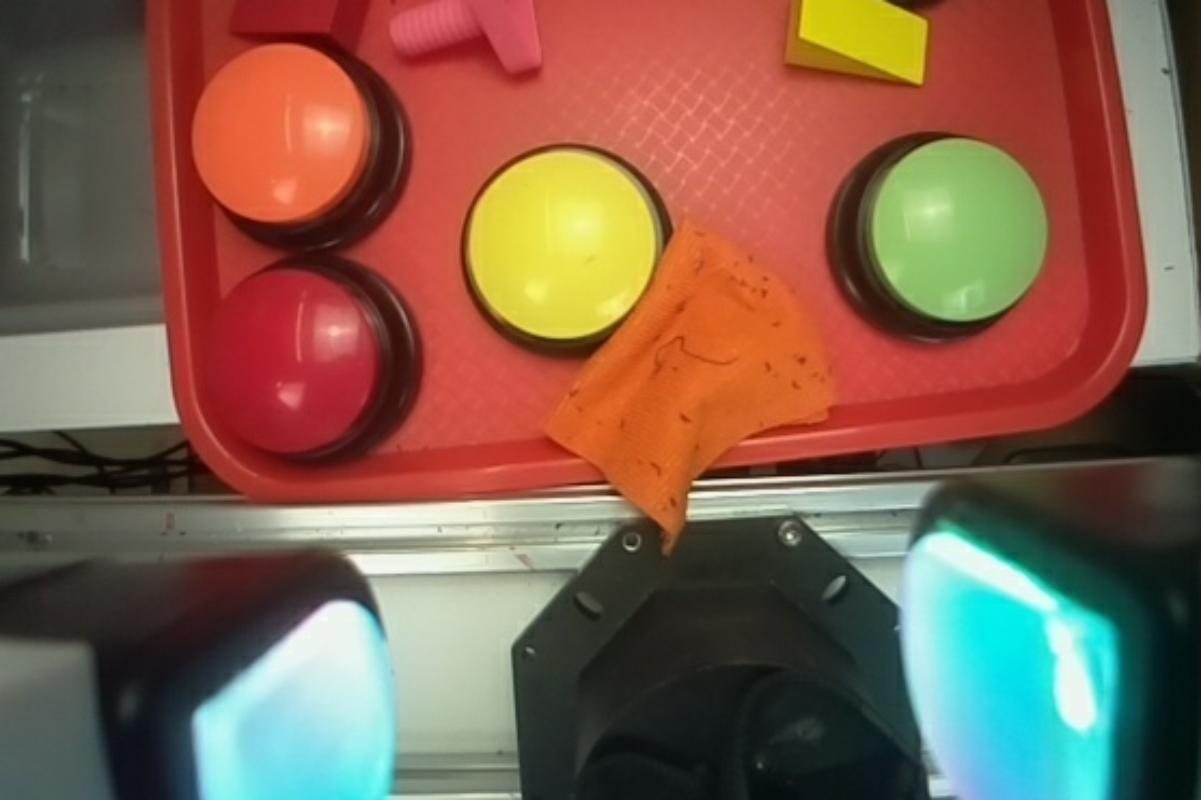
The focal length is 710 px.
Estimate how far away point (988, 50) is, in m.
0.307
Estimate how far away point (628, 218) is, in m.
0.269
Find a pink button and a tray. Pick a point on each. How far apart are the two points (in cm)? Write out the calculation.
Pink button: at (294, 343), depth ≈ 26.4 cm
Tray: at (663, 26), depth ≈ 29.8 cm
Offset in the image plane ≈ 19.3 cm
Depth offset = 29.8 - 26.4 = 3.4 cm
Total distance = sqrt(offset in the image plane^2 + depth offset^2) = sqrt(19.3^2 + 3.4^2) = 19.6 cm
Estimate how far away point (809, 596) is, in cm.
25.5
